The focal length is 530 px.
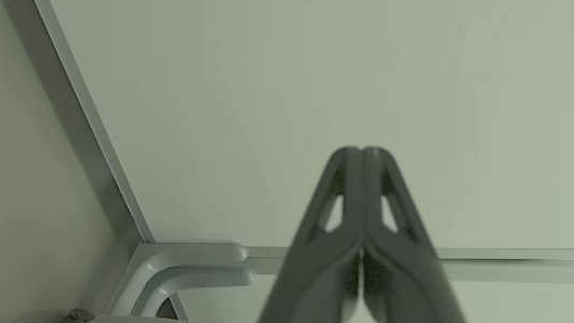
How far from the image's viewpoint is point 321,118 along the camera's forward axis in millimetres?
704

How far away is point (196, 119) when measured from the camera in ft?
2.423

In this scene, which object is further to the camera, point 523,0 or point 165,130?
point 165,130

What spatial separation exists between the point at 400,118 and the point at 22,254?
52.7cm

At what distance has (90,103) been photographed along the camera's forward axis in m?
0.753

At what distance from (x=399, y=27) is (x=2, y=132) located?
0.511 metres

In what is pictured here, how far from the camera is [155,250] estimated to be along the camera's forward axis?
93.2 centimetres

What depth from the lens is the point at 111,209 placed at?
936 mm

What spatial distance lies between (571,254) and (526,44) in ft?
1.228

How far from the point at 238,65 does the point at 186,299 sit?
1.630 feet

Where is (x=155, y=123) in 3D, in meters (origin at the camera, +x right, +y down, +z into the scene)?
(-0.180, -0.055, 0.755)

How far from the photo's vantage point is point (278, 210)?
32.46 inches

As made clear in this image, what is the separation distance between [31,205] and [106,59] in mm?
226

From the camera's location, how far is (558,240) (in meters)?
0.763

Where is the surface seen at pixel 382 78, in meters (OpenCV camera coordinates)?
(0.121, -0.104, 0.649)

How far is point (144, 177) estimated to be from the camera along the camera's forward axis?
0.824 m

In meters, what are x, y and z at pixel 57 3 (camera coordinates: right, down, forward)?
(-0.278, -0.194, 0.663)

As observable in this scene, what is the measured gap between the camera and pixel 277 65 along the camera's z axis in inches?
26.12

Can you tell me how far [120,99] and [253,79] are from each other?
0.192m
